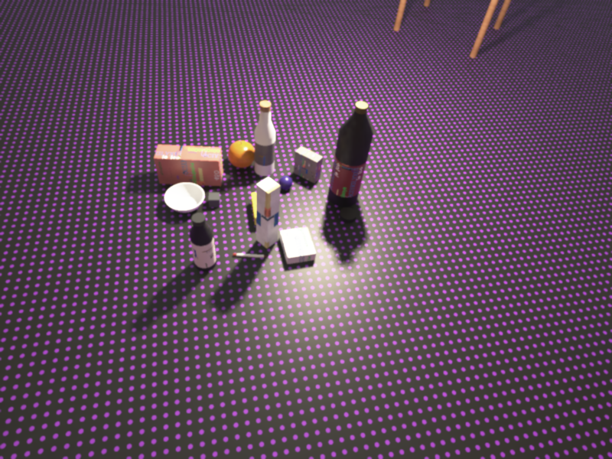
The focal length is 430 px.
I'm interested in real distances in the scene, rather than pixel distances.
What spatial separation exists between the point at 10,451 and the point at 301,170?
93.3 cm

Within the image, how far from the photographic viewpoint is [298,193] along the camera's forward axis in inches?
49.67

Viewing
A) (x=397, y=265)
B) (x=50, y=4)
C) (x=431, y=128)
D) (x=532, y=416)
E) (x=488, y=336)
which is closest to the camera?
(x=532, y=416)

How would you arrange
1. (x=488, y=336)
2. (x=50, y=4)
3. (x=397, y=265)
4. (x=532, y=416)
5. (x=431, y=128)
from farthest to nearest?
1. (x=50, y=4)
2. (x=431, y=128)
3. (x=397, y=265)
4. (x=488, y=336)
5. (x=532, y=416)

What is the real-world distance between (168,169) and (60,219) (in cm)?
30.5

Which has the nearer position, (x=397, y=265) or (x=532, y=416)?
(x=532, y=416)

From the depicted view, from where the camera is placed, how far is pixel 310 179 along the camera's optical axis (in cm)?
129.2

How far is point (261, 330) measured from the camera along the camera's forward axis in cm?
96.5

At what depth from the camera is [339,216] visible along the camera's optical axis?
1213 millimetres

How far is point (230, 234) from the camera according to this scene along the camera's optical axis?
1.14m

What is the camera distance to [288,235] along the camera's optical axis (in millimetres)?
1117

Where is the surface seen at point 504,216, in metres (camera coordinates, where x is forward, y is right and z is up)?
(1.270, 0.588, 0.037)

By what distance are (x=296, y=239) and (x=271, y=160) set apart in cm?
28.6

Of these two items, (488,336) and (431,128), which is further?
(431,128)

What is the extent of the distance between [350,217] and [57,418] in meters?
0.81

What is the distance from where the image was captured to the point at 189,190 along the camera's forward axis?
120.8 cm

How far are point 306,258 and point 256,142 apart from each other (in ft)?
1.22

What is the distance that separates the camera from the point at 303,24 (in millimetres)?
1991

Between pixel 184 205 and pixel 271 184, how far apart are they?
329mm

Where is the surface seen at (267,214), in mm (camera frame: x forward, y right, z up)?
(1018, -92, 35)

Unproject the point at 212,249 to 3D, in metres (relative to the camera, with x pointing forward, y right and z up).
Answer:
(1.010, -0.221, -0.046)

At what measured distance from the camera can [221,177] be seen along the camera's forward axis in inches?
49.33
